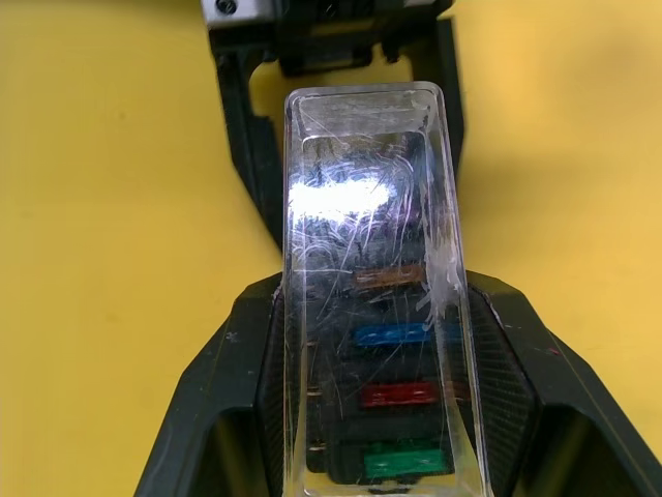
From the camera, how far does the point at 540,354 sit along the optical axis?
6.4 centimetres

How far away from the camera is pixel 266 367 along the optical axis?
0.06 metres

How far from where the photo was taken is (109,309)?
5.36 inches

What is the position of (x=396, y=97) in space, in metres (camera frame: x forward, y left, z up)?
(0.093, -0.015, 0.034)

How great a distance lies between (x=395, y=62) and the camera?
0.15 meters

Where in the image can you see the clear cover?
[362,207]

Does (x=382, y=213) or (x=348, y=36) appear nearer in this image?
(x=382, y=213)

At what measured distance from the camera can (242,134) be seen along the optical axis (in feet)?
0.41

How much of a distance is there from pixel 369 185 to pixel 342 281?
0.02 meters

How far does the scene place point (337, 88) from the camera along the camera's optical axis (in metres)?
0.09

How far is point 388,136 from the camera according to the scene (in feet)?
0.31

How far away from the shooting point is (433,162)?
0.306ft

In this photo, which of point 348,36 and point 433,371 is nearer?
point 433,371

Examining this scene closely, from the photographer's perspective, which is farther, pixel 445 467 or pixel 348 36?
pixel 348 36

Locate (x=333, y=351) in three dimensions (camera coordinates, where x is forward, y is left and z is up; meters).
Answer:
(0.084, -0.001, -0.022)

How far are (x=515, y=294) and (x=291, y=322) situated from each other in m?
0.04

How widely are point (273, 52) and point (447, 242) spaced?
0.284 feet
